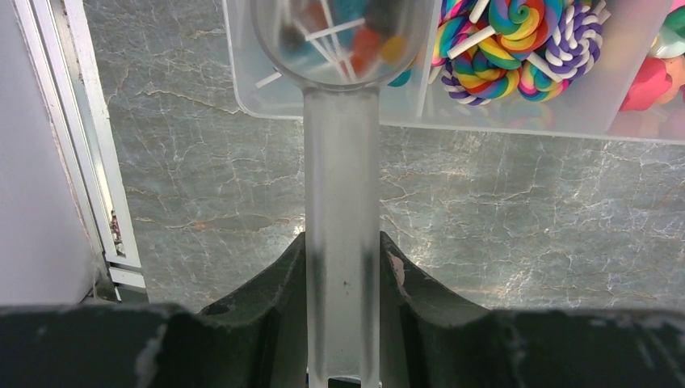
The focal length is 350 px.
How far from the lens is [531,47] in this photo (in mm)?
131

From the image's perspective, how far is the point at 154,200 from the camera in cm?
24.8

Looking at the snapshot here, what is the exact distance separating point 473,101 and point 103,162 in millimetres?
239

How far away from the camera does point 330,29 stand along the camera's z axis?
0.348 feet

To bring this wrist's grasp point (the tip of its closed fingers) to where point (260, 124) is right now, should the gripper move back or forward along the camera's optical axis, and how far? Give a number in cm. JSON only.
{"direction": "forward", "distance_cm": 5.7}

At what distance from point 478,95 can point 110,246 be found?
0.33m

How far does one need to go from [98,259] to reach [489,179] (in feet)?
1.17

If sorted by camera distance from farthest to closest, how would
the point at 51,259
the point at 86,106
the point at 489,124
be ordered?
the point at 51,259
the point at 86,106
the point at 489,124

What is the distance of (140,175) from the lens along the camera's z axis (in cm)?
23.6

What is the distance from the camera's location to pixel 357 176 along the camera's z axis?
0.389 ft

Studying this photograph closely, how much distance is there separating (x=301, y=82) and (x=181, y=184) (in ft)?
0.53

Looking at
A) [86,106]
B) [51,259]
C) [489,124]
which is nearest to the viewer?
[489,124]

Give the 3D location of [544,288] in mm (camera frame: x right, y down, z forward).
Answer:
(148, 70, 262)

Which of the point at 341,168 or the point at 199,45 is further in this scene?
the point at 199,45

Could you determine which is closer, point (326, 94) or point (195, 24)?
point (326, 94)

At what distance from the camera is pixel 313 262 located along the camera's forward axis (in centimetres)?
12.0

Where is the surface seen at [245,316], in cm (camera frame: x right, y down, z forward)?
(-2.0, 2.3, 6.7)

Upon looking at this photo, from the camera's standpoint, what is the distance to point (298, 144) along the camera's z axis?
0.21 meters

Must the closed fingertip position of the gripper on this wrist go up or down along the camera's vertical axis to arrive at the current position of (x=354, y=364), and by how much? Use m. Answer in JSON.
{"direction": "down", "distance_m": 0.038}

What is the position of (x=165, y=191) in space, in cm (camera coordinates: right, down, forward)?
(-12.7, -0.3, 24.2)

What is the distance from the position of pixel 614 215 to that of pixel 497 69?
0.472ft

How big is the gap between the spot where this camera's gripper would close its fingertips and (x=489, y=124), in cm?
8.0

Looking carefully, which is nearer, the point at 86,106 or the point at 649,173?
the point at 649,173

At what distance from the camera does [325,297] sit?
0.385 feet

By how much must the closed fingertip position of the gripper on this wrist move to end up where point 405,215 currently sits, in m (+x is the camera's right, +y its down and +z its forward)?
(0.040, -0.005, 0.086)

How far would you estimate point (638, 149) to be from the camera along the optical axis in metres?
0.19
